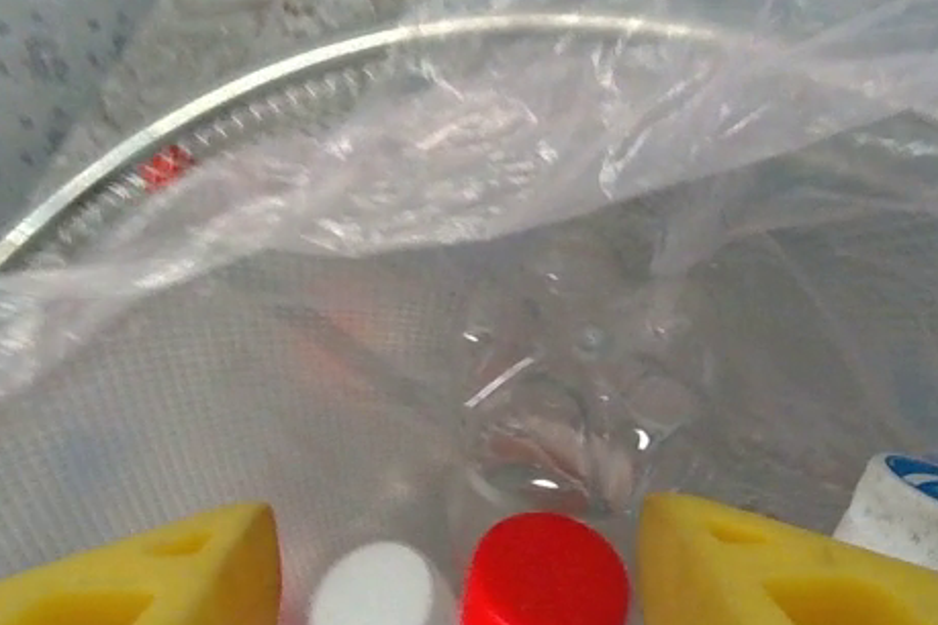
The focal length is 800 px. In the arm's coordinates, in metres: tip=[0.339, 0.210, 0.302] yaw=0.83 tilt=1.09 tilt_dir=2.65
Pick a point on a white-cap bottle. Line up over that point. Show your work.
White-cap bottle: at (918, 511)
Going straight down, the gripper lands at: (606, 610)
Error right in the picture ~ 0.055 m
Error up in the picture ~ 0.018 m
Picture right, in the arm's axes = (cos(yaw), sin(yaw)) = (cos(0.83), sin(0.83)) = (0.675, 0.738)
Picture up, in the arm's axes = (-sin(yaw), cos(yaw)) = (-0.738, 0.675)
Move = error right * picture right + error up * picture up = 0.055 * (0.675, 0.738) + 0.018 * (-0.738, 0.675) = (0.024, 0.053) m
New position = tip + move = (0.339, 0.210) + (0.024, 0.053) = (0.363, 0.263) m
Distance to move = sqrt(0.024**2 + 0.053**2) = 0.058 m
Already lined up (within 0.02 m)? 0.058 >= 0.02, so no
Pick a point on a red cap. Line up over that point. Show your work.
Red cap: at (544, 607)
Going straight down, the gripper lands at: (606, 610)
Error right in the picture ~ -0.010 m
Error up in the picture ~ 0.000 m
Picture right, in the arm's axes = (cos(yaw), sin(yaw)) = (cos(0.83), sin(0.83)) = (0.675, 0.738)
Picture up, in the arm's axes = (-sin(yaw), cos(yaw)) = (-0.738, 0.675)
Move = error right * picture right + error up * picture up = -0.010 * (0.675, 0.738) + 0.000 * (-0.738, 0.675) = (-0.007, -0.007) m
New position = tip + move = (0.339, 0.210) + (-0.007, -0.007) = (0.332, 0.203) m
Distance to move = sqrt((-0.007)**2 + (-0.007)**2) = 0.010 m
Already lined up (within 0.02 m)? 0.010 < 0.02, so yes
